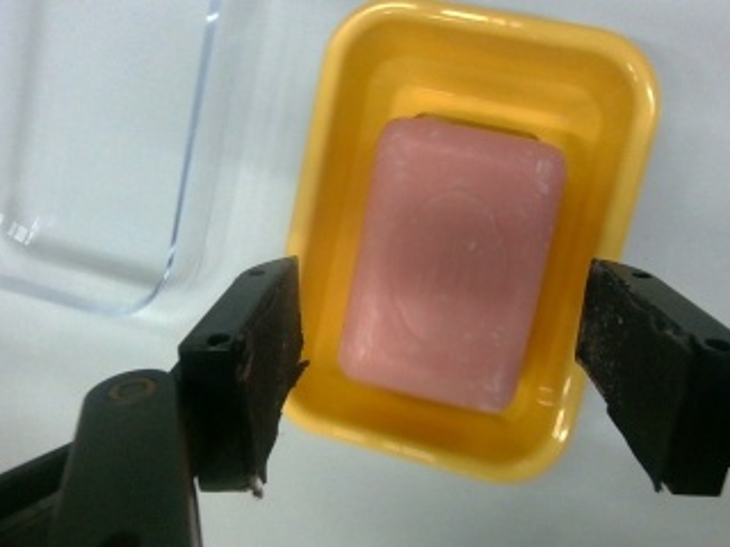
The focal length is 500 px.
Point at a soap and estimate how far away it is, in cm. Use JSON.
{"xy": [455, 263], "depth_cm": 13.5}
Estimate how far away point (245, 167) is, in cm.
18.5
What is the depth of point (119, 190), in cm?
19.3
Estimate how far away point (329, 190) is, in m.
0.15
